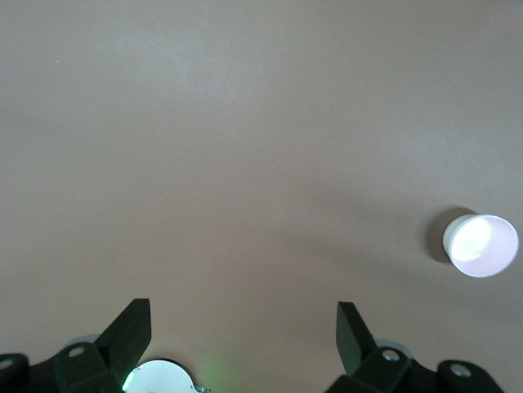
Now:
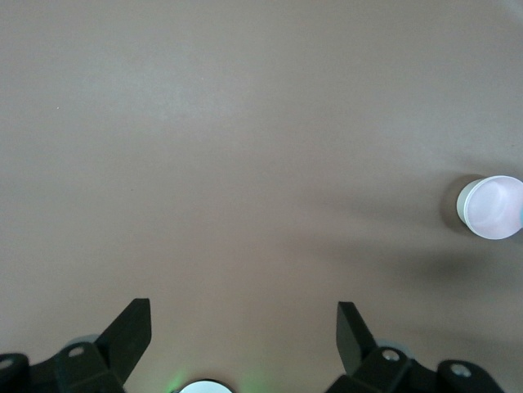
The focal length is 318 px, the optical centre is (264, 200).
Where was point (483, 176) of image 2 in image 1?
[475, 212]
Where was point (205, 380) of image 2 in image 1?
[163, 359]
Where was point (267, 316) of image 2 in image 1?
[237, 309]
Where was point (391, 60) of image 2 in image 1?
[409, 77]
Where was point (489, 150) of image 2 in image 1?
[486, 187]
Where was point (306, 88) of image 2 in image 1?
[317, 90]
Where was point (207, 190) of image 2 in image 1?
[198, 174]
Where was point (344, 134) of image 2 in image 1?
[347, 144]
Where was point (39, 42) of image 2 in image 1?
out of view
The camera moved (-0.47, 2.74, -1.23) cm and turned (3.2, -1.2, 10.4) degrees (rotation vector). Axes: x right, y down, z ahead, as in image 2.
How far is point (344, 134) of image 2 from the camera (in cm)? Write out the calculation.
Same point in image 1: (347, 144)
Lens distortion: small
With the camera's turn undone = (347, 144) rotated by (-3.2, 1.2, -10.4) degrees = (343, 147)
Shift in y = 147 − 134 = 13 px
Pixels from centre = 147 − 200 = -53 px
Depth = (focal length × move down − pixels from centre × move ahead) ÷ shift = (318 × 2.74 − (-53) × (-1.23)) ÷ 13 = (871.32 − 65.19) ÷ 13 = 806.13 ÷ 13 = 62.0 cm
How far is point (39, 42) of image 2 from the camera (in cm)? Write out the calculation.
Same point in image 1: out of view, so can't triangulate
Depth by eye ≈ 59.1 cm
